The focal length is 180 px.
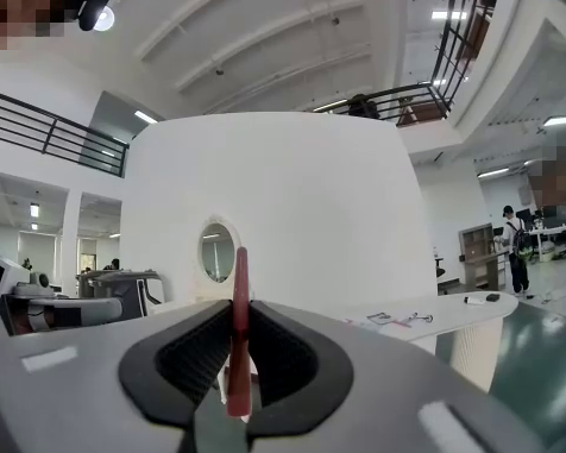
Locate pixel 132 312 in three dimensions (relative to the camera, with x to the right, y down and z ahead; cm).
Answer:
(-135.9, 83.9, 122.2)

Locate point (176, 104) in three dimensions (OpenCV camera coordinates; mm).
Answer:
(-3143, -3855, 4216)

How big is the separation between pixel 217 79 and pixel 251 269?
5.662m

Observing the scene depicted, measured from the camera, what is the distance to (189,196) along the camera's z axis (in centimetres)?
183.7

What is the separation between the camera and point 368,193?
50.56 inches

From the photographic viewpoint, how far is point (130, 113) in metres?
3.321

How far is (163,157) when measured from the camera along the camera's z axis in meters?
2.122

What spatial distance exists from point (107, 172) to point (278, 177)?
3288 millimetres

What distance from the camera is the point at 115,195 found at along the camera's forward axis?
7.890ft

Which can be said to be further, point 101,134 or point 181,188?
point 101,134

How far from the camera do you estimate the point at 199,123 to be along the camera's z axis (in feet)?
6.389

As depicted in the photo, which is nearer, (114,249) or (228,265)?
(228,265)

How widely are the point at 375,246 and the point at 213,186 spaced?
1.557 meters

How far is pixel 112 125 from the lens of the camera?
316.3 centimetres

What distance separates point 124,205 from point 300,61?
19.008 feet

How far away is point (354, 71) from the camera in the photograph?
4466 millimetres

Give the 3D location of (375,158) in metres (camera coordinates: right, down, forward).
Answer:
(0.713, -0.499, 1.285)

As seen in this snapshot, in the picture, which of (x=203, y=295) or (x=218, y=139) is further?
(x=218, y=139)

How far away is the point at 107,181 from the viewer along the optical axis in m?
2.252

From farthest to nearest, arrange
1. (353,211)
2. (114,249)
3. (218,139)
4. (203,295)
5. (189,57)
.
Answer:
1. (114,249)
2. (189,57)
3. (218,139)
4. (203,295)
5. (353,211)

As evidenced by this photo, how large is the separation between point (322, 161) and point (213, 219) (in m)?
1.115

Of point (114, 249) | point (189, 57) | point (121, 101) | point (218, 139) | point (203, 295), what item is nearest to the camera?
point (203, 295)

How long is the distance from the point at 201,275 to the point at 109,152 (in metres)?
3.462
